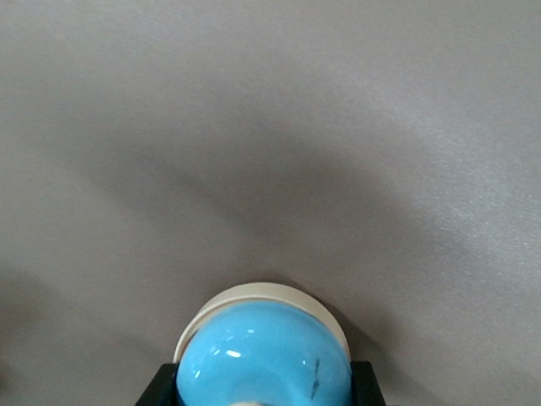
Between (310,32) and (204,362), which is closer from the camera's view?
(204,362)

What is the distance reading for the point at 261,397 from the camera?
0.122 m

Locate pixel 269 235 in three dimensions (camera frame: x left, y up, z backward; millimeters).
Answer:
(0, -12, -165)

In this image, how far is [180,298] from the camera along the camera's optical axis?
0.173 m

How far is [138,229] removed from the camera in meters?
0.174

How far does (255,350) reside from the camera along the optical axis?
0.411ft

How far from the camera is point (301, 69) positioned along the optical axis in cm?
15.8

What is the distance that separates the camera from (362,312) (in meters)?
0.160

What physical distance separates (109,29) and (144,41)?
0.015 meters

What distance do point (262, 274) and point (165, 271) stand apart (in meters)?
0.039

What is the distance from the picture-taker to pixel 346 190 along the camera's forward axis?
158 millimetres

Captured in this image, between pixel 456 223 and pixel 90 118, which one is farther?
pixel 90 118

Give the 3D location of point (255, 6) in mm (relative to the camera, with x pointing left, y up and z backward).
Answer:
(5, 71, -160)

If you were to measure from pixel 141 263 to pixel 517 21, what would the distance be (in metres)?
0.163

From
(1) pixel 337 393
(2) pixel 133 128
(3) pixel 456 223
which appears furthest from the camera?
(2) pixel 133 128

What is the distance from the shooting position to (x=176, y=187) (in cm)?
17.0

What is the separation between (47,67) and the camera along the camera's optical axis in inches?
6.97

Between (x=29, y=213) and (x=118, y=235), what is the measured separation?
4.0 cm

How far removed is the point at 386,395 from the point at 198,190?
10.7 centimetres

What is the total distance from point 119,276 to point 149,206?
0.105 feet

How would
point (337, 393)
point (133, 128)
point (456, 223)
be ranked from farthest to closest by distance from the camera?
point (133, 128) > point (456, 223) > point (337, 393)

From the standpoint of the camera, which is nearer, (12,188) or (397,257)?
(397,257)

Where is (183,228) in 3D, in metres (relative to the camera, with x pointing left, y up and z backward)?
(0.034, -0.010, -0.171)
